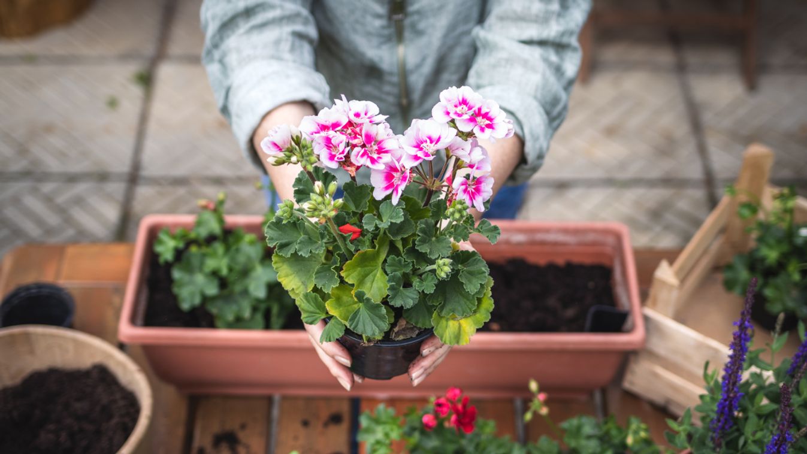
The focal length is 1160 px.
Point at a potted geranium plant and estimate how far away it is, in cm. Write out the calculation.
Pixel: (388, 227)
Opposite edges: (371, 377), (444, 92)
Size in pixels = √((444 - 371)² + (377 - 92)²) = 294 px
Actual size ≈ 28.4 cm
Depth = focal length · actual size / size in pixels = 1160 · 28.4 / 294 = 112.1 cm
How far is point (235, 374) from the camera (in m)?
1.474
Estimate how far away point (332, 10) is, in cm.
140.6
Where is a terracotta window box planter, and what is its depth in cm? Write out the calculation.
Pixel: (461, 368)
Opposite edges: (122, 339), (638, 315)
Size in pixels = √((638 - 122)² + (339 - 315)²) = 517 px
Actual size ≈ 65.5 cm
Depth = focal length · actual size / size in pixels = 1160 · 65.5 / 517 = 147.0 cm
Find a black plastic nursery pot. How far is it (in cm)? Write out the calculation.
Pixel: (383, 355)
Opposite edges: (350, 356), (420, 353)
Size in pixels = √((420 - 350)² + (356 - 353)²) = 70 px
Actual size ≈ 7.1 cm
Depth = focal length · actual size / size in pixels = 1160 · 7.1 / 70 = 117.7 cm
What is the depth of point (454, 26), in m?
1.421
